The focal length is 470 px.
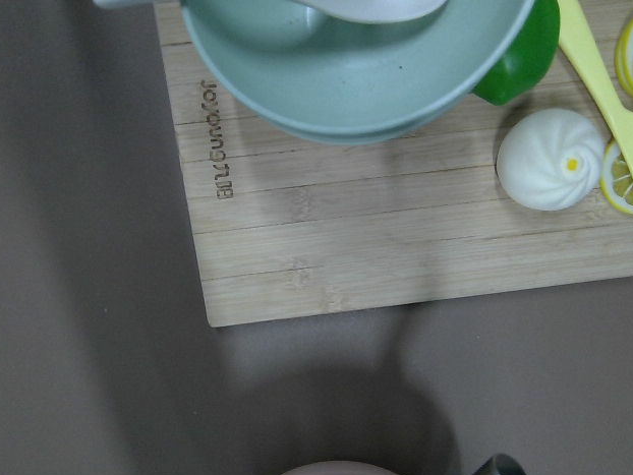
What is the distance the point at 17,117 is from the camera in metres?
0.290

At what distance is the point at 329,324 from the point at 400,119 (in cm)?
19.2

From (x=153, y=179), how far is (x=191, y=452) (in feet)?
0.655

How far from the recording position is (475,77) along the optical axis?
162 millimetres

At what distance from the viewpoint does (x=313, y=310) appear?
0.312 meters

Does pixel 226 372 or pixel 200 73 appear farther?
pixel 226 372

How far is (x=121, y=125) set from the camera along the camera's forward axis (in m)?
0.294

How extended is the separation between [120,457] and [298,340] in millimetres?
158

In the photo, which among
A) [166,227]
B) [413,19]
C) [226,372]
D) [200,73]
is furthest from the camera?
[226,372]

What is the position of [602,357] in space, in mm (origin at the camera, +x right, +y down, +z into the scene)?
(209, 88, 342)

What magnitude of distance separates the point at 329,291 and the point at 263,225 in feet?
0.201

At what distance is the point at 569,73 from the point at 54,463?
0.438m

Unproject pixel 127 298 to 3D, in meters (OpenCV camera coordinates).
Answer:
(-0.127, 0.041, 0.318)

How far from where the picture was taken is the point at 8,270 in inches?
12.25

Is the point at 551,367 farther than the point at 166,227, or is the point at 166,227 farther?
the point at 551,367

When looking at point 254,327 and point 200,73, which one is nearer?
point 200,73

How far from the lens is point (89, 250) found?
310mm

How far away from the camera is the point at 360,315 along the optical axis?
0.328 metres

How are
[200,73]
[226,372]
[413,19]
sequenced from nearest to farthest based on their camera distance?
1. [413,19]
2. [200,73]
3. [226,372]

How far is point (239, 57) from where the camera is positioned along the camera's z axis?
20.1 centimetres

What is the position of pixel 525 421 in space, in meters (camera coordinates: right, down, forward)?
(0.156, 0.138, 0.351)

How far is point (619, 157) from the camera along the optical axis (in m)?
0.294

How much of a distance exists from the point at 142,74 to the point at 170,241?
4.15 inches
